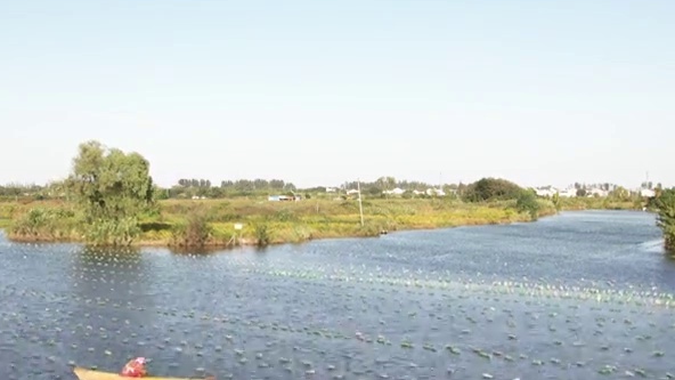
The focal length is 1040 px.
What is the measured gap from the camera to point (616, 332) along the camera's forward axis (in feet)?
140

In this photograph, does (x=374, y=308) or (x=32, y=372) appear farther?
(x=374, y=308)

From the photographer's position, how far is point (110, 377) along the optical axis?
3100 centimetres

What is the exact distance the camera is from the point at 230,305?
50.7 m

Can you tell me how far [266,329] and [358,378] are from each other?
1057 cm

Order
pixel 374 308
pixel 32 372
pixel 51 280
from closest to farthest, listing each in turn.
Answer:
pixel 32 372 → pixel 374 308 → pixel 51 280

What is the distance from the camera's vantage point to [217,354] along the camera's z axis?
3718cm

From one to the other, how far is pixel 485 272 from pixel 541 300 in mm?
17742

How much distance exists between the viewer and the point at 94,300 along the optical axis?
171 feet

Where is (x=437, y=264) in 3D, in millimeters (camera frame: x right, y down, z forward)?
(7477, 5580, 77620)

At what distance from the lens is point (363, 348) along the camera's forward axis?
38748 mm

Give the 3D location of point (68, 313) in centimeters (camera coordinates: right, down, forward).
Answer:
(-1233, 568, 4777)

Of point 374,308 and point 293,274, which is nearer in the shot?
point 374,308

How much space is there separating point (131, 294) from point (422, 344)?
68.0 ft

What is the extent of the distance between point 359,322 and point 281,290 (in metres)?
13.0

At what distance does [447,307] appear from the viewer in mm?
50491

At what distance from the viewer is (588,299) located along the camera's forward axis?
177ft

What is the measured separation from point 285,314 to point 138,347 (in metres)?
10.2

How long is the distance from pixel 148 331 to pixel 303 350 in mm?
7893

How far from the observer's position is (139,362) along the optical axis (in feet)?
103

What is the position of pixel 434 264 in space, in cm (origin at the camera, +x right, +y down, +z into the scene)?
(731, 558, 7762)

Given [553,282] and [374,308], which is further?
[553,282]

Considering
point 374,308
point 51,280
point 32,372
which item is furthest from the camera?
point 51,280
